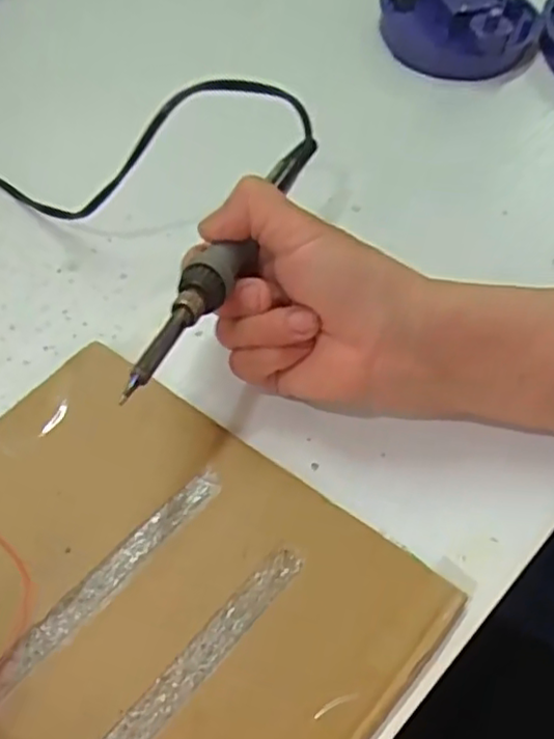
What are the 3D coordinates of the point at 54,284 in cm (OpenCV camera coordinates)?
(-12.8, -4.2, 38.8)

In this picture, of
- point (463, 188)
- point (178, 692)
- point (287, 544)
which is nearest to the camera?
point (178, 692)

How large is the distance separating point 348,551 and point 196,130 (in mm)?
242

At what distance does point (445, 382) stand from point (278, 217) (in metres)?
0.102

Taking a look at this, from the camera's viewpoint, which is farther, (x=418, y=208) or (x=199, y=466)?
(x=418, y=208)

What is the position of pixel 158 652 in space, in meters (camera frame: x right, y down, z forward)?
(-0.049, 0.117, 0.250)

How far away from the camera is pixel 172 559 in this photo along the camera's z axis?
0.276 meters

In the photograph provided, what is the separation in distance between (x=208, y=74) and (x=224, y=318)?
598mm

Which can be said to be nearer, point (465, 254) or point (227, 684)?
point (227, 684)

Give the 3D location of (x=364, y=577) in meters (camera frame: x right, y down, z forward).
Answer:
(0.039, 0.094, 0.286)

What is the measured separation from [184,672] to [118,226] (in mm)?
284

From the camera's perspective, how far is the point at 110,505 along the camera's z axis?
297 millimetres

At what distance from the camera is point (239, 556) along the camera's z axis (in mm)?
284

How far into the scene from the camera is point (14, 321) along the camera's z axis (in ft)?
1.208

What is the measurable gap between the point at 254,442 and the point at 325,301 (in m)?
0.073

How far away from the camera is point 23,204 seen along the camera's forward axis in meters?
0.424

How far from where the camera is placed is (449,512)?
1.056 ft

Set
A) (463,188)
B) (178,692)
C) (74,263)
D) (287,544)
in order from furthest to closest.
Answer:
(463,188) → (74,263) → (287,544) → (178,692)

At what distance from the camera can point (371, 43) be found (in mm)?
599

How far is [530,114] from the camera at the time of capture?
53.2 centimetres

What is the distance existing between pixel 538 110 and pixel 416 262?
0.114 meters

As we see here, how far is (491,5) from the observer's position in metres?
0.559

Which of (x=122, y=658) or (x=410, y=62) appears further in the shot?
(x=410, y=62)
